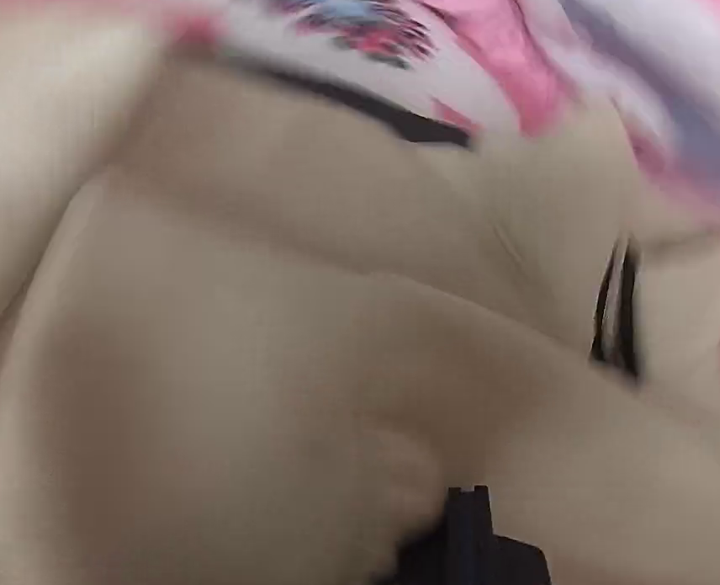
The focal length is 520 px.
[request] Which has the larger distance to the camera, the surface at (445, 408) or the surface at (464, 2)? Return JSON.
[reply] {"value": "surface at (464, 2)"}
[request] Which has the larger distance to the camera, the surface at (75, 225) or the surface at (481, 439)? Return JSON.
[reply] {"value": "surface at (481, 439)"}
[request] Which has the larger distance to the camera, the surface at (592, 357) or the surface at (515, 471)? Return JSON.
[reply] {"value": "surface at (592, 357)"}
